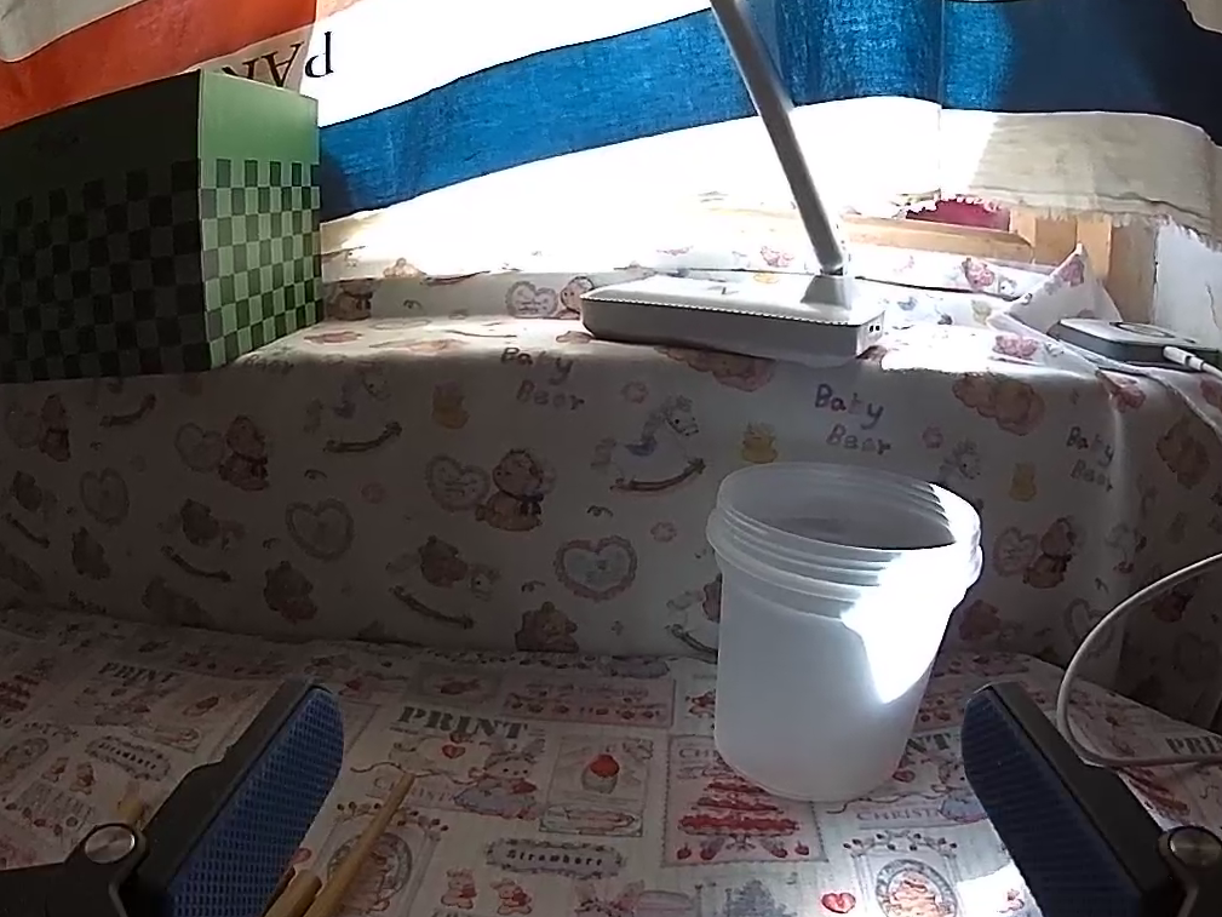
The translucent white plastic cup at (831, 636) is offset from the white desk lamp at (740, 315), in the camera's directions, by 0.8in to the right, 4.5in down and 3.0in back.
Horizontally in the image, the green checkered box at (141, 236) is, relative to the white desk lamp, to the left.
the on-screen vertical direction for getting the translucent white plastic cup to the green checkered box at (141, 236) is up
